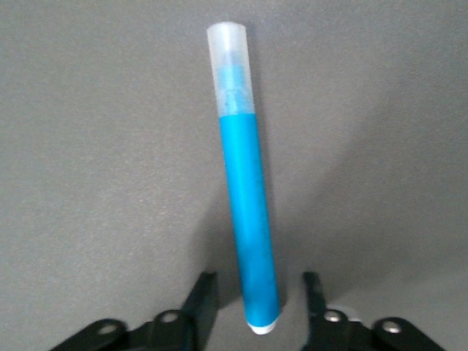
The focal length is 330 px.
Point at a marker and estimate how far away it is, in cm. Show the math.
Location: (247, 220)
Edges: (225, 22), (264, 333)
Span in the image = √((264 - 225)² + (333 - 22)²) = 313 px
Actual span ≈ 13.2 cm
Depth = focal length × actual span / span in the image = 330 × 13.2 / 313 = 13.9 cm
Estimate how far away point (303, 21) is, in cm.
13.7
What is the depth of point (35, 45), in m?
0.135
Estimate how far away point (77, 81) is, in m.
0.138
